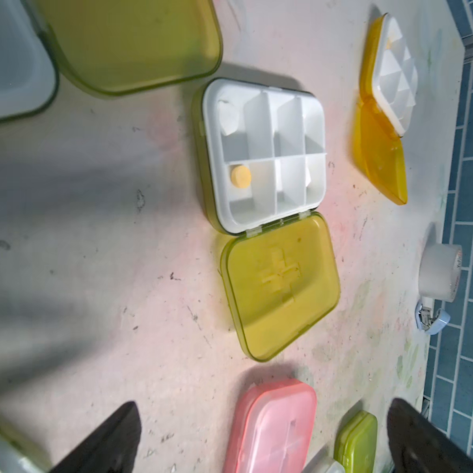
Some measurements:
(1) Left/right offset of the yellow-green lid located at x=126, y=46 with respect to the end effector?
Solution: left: 53mm
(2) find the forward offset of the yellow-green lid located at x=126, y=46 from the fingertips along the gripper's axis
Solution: roughly 64mm
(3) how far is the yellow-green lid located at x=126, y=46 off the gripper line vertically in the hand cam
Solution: up: 109mm
